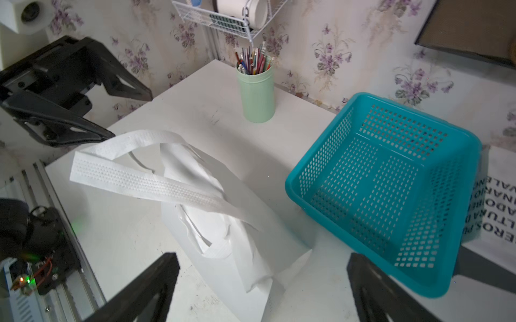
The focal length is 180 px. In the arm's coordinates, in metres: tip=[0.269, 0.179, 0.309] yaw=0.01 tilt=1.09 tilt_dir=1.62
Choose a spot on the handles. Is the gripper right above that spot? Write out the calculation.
Handles: pixel (145, 181)
Going straight down, the gripper lands at: (271, 290)
Gap right in the picture ≈ -0.103 m
Gap up in the picture ≈ 0.063 m
Picture right, in the arm's axes = (cos(yaw), sin(yaw)) = (cos(0.01), sin(0.01)) = (1.000, 0.010)
Picture up, in the arm's axes = (-sin(yaw), cos(yaw)) = (-0.010, 1.000)
Move = gap right · picture right + gap up · picture up = -0.103 · (1.000, 0.010) + 0.063 · (-0.010, 1.000) = (-0.104, 0.062) m
New position = tip + move = (0.269, 0.179) + (-0.104, 0.062) = (0.165, 0.241) m
Distance to move = √((-0.104)² + 0.062²) = 0.121 m
Lined up (within 0.02 m)? 0.121 ≥ 0.02, so no
